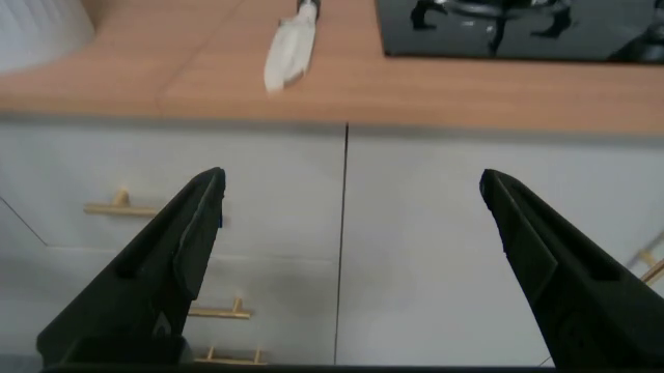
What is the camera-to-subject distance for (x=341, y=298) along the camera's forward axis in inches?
23.69

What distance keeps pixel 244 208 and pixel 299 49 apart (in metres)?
0.210

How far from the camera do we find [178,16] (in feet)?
1.301

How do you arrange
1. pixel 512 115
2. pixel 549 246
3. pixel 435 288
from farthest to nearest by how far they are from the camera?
pixel 435 288 → pixel 512 115 → pixel 549 246

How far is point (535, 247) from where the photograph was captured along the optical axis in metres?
0.091

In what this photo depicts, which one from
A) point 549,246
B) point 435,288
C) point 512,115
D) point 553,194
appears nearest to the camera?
point 549,246

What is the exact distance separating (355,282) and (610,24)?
485 mm

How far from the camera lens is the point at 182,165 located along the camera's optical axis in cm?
37.2

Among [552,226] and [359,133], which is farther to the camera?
[359,133]

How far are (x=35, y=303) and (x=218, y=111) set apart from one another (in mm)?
674

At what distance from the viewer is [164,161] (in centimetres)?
36.7

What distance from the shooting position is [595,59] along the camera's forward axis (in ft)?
1.101

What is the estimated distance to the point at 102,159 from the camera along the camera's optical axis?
14.44 inches

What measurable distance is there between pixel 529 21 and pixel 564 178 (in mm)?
192

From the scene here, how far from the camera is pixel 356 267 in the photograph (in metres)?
0.529

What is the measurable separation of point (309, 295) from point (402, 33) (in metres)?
0.440

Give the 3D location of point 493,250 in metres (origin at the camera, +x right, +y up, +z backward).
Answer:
(0.236, -0.094, -0.486)

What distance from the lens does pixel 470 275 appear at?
0.538 metres

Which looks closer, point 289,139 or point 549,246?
point 549,246

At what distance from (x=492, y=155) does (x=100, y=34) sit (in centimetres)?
43.7

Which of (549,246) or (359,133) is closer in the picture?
(549,246)

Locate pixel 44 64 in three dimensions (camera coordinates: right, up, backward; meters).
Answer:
(-0.273, 0.115, -0.322)

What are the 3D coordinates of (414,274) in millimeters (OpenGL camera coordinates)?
(136, -143, -541)
